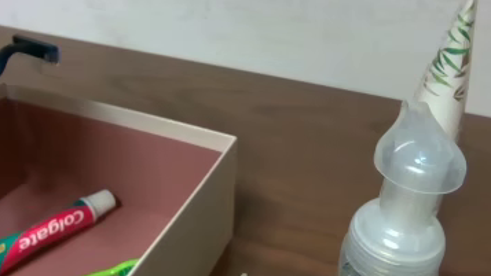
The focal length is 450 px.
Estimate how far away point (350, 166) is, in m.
0.458
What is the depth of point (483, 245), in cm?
38.1
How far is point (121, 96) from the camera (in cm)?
52.3
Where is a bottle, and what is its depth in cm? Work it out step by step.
Position in the image: (394, 242)
Opposite edges: (341, 250), (438, 274)
Size in the image = √((438 − 341)² + (274 − 250)²) = 100 px
True size ≈ 4.0 cm
Distance = focal length × true size / size in the image = 450 × 4.0 / 100 = 18.0 cm
